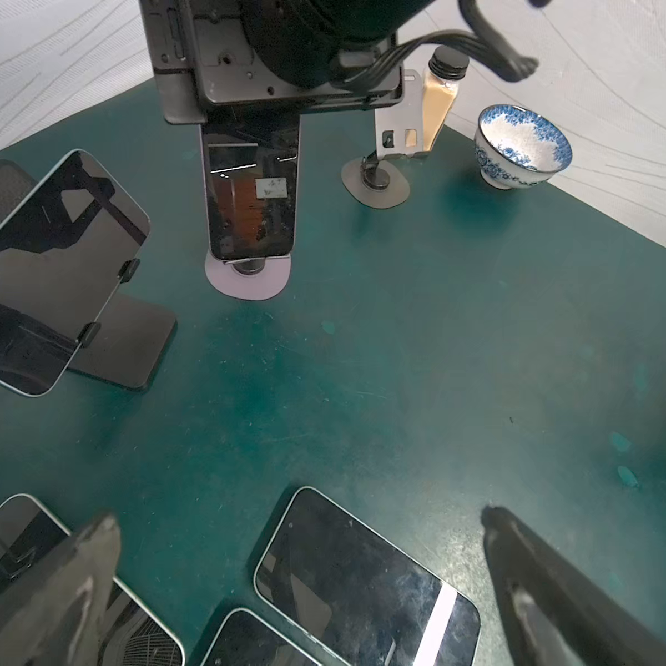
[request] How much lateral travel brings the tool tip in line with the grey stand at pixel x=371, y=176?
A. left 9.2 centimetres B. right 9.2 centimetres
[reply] B
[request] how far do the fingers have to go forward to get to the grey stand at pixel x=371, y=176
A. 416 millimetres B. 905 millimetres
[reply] A
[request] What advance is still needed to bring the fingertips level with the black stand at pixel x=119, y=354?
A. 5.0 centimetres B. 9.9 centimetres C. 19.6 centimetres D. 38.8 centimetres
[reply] C
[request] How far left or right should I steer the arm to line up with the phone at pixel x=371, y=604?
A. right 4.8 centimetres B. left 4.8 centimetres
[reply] A
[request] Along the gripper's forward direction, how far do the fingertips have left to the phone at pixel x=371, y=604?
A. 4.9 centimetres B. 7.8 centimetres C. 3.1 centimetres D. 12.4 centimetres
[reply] B
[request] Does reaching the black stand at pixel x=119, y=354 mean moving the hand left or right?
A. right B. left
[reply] B
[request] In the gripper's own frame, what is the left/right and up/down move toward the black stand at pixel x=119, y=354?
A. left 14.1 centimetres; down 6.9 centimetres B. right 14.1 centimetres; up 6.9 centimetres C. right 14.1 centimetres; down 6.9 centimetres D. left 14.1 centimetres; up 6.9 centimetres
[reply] A
